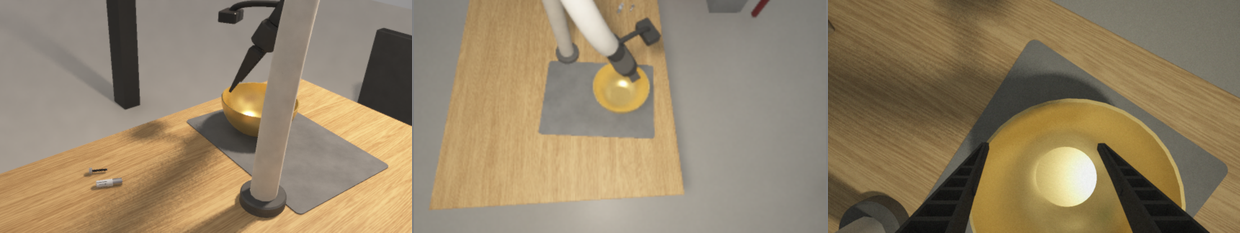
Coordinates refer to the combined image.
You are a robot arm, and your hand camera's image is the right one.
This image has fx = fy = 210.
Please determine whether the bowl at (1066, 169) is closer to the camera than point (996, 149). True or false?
false
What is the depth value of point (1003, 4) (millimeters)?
The camera is 270 millimetres from point (1003, 4).
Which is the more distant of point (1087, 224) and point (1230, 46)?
It's point (1230, 46).
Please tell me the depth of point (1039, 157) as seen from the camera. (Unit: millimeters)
The depth is 265 millimetres.
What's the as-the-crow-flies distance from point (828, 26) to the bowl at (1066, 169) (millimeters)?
roughly 375 millimetres
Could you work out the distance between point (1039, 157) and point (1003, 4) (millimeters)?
Looks like 206 millimetres.
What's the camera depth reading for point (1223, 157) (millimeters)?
Around 253 millimetres.
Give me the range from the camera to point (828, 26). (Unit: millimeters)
Close to 282 millimetres.
